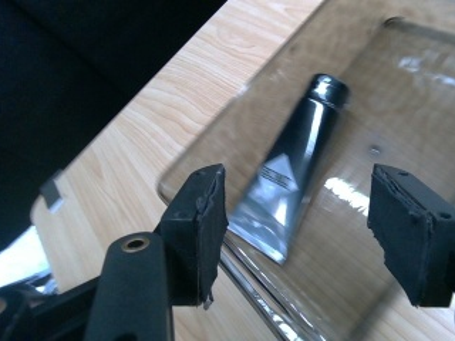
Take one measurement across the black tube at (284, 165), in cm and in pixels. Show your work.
Real size ≈ 14.6 cm
Endpoints: (254, 246), (318, 74)
Apparent size = √((318 − 254)² + (246 − 74)²) = 184 px
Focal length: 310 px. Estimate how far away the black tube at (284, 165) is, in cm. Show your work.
Distance = focal length × real size ÷ apparent size = 310 × 14.6 ÷ 184 = 24.6 cm
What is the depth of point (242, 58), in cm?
35.8
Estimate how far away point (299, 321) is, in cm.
21.2
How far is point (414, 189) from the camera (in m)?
0.083
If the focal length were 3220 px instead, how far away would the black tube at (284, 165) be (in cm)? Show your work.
Distance = focal length × real size ÷ apparent size = 3220 × 14.6 ÷ 184 = 255.5 cm
